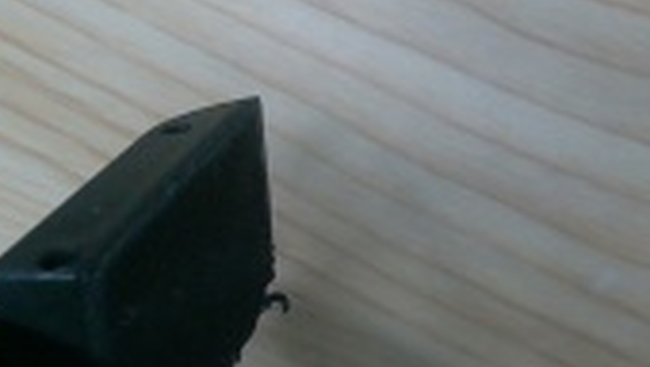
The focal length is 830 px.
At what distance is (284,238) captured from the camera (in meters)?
0.116

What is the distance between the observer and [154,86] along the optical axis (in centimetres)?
12.8

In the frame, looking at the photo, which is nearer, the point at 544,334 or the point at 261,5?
the point at 544,334

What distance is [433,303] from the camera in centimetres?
10.8

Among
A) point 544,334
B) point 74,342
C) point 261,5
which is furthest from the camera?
point 261,5

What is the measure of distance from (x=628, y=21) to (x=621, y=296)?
4.0cm

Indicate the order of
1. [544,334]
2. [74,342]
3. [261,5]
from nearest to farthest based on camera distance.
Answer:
[74,342] < [544,334] < [261,5]

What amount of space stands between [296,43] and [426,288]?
4.2cm

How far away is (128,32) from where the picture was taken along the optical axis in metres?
0.132

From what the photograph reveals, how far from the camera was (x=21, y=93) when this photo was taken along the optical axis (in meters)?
0.133

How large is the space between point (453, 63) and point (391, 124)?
0.041ft

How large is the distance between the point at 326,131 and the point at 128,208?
0.161 feet

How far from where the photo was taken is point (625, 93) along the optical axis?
0.110 metres

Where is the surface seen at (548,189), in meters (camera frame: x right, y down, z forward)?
(0.030, 0.001, 0.109)

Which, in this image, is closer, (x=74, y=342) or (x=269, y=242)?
(x=74, y=342)

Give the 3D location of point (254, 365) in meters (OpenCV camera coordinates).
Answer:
(-0.008, 0.023, 0.111)

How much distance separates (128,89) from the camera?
129mm

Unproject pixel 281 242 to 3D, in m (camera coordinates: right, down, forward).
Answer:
(-0.005, 0.008, 0.116)

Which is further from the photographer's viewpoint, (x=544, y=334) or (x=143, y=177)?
(x=544, y=334)

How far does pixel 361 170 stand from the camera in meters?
0.116

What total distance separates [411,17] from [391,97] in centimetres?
1.3

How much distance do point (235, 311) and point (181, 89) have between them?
47mm

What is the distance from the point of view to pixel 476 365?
10.4 cm
